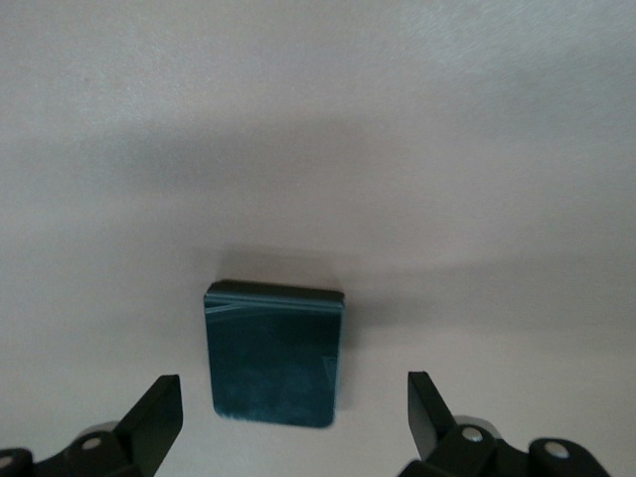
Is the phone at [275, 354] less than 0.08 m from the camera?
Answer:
no
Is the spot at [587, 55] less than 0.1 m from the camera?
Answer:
no
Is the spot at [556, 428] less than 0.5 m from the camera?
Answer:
yes
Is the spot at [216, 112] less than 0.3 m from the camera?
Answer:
yes
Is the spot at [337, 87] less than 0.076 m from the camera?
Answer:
no
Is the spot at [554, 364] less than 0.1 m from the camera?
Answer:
no
